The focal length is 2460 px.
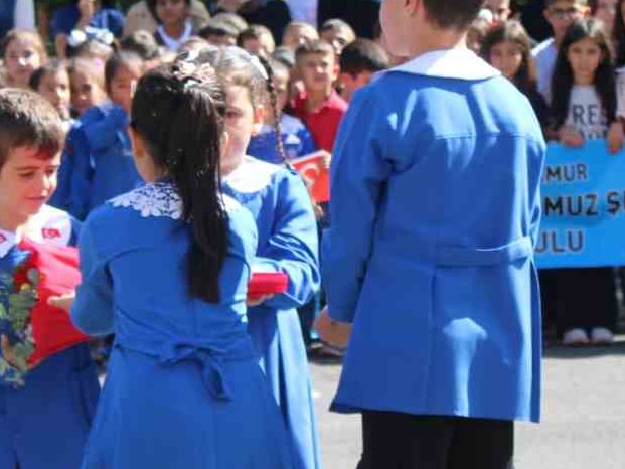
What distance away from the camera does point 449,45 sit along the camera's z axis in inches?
211

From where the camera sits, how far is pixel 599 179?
1290 centimetres

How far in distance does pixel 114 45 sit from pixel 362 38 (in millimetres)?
1446

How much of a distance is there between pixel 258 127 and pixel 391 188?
1227 millimetres

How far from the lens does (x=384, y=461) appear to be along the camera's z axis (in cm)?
530

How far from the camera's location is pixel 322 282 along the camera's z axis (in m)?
5.45

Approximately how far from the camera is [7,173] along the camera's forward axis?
588 centimetres

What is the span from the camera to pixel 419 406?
523cm

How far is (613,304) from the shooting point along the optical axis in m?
12.8

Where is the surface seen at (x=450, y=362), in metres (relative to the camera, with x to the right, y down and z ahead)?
(0.29, 0.27, 5.23)

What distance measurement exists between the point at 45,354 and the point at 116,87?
5750 millimetres

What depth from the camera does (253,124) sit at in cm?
584

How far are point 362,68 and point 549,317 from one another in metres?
1.83

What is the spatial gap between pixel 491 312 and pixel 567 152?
7725 mm

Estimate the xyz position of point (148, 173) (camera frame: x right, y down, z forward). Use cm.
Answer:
(-36, -13, 541)

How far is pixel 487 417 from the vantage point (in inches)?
208

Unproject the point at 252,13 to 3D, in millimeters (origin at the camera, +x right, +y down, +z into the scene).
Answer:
(-377, -1385, 15365)

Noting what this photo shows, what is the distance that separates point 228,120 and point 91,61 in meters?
6.92
